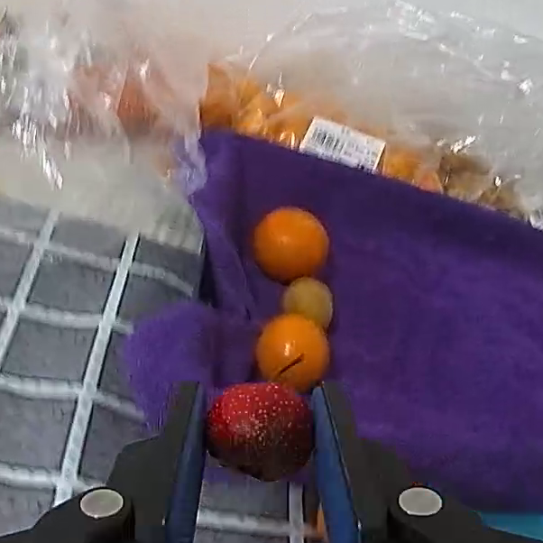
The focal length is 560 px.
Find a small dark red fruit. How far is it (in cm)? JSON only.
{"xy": [260, 429], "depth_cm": 10.8}
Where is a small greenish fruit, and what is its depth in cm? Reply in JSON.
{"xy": [309, 303], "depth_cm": 25.4}
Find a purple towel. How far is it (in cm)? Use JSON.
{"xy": [456, 353], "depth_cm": 28.4}
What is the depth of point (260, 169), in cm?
33.3
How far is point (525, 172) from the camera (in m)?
0.41
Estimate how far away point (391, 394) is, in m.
0.25
